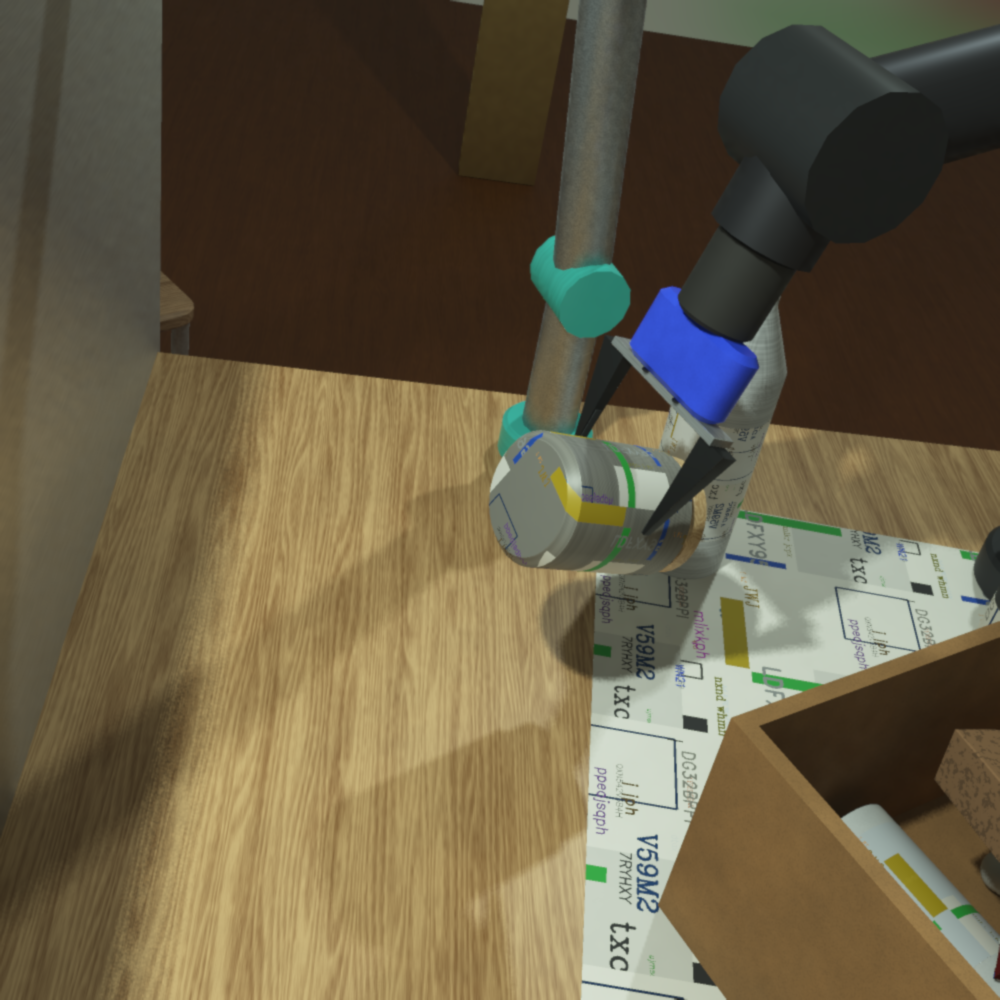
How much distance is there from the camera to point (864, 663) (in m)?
1.025

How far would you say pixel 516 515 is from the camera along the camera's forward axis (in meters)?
0.824

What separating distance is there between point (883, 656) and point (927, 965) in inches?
17.23

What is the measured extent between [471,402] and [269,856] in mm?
538

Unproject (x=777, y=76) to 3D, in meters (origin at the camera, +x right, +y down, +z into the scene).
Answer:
(0.152, -0.232, 0.722)

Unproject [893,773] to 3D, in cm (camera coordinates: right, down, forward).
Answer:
(25.4, 17.6, 85.2)

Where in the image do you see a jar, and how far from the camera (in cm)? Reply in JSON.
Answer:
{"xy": [590, 506], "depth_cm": 79.4}

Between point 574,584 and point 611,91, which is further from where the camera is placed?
point 574,584

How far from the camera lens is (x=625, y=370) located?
853 mm

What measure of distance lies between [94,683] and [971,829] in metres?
0.603

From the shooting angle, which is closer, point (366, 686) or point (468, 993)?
point (468, 993)

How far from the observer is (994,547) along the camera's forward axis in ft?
3.661

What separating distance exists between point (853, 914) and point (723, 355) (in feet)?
1.031

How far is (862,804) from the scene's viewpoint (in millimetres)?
857

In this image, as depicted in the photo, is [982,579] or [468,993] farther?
[982,579]

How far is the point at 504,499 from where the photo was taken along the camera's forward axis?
2.738 feet

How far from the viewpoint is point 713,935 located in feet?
2.524

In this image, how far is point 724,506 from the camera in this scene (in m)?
1.029
